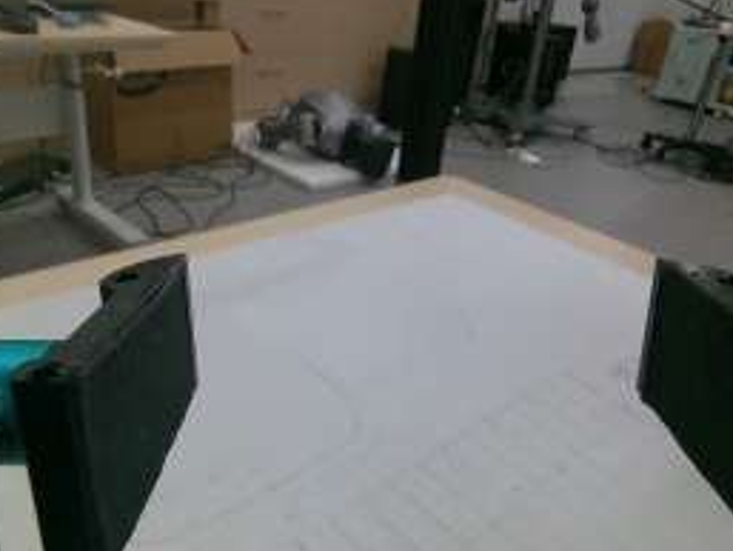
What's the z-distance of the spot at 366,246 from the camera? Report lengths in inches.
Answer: 21.5 in.
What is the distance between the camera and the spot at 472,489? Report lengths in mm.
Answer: 311 mm.
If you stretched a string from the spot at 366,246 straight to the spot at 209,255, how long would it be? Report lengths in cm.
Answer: 13.5 cm.
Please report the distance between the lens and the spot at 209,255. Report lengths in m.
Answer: 0.500 m.
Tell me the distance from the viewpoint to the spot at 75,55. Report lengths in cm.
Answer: 171.7 cm.
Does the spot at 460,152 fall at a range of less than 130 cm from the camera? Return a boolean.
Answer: False
